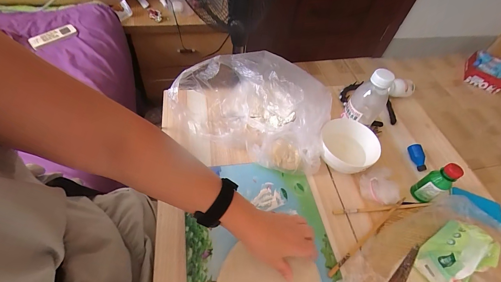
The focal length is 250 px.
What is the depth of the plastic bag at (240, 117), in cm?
55.2
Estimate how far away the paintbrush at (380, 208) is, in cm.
49.8
